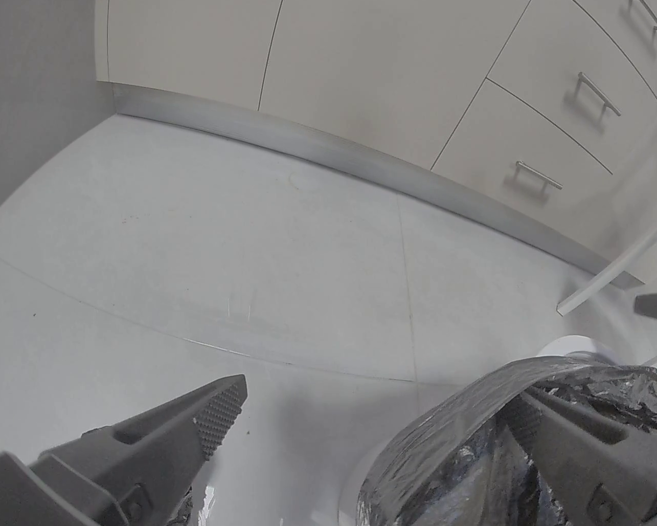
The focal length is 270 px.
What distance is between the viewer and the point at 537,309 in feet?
1.680

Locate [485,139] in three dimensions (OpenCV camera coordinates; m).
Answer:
(0.313, -0.251, 0.443)

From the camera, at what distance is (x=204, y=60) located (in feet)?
1.302

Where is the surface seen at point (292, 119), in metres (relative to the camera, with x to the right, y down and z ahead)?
(-0.075, -0.278, 0.479)

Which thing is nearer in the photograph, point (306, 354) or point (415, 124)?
point (306, 354)

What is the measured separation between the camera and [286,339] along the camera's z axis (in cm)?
33.6

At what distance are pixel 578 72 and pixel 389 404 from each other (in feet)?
2.187

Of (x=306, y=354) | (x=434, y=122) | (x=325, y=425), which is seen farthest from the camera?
(x=434, y=122)

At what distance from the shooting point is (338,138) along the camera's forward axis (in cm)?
53.5

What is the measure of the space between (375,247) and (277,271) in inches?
7.56

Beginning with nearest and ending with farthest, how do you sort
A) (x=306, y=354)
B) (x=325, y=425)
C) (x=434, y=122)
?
(x=325, y=425)
(x=306, y=354)
(x=434, y=122)

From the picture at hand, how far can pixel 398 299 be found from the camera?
16.78 inches

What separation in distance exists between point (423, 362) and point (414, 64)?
0.491 m

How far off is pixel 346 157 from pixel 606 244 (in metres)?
0.871

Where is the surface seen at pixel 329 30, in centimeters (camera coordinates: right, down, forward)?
(-1.0, -38.1, 34.8)

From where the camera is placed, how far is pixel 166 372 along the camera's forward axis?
269mm

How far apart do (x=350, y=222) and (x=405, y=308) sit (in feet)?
0.658

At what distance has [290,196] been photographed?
51.2 centimetres

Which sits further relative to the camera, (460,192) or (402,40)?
(460,192)

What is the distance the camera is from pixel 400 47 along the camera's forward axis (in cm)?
35.2

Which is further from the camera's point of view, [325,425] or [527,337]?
[527,337]

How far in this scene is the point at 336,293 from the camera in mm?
401

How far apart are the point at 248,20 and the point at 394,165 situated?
0.417 m
